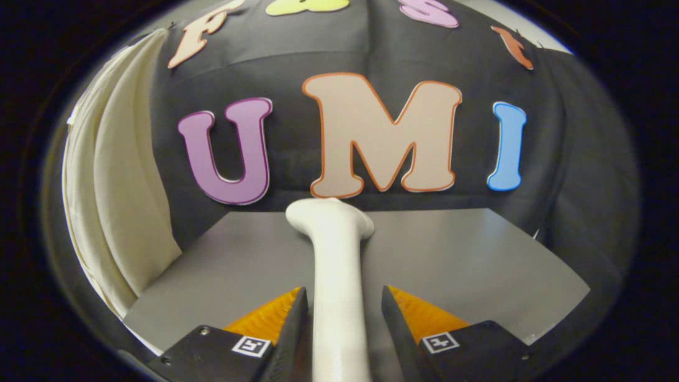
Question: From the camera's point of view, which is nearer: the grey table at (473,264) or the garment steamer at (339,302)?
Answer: The garment steamer, by the look of it.

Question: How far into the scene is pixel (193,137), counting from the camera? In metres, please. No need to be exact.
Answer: Around 0.42 m.

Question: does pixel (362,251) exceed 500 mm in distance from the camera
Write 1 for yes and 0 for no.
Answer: 0

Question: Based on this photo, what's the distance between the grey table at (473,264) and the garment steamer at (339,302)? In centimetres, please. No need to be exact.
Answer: Best guess: 16 cm.

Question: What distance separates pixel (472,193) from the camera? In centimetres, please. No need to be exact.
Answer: The camera is 46 cm from pixel (472,193).

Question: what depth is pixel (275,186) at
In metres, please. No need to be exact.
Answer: Looks like 0.50 m.

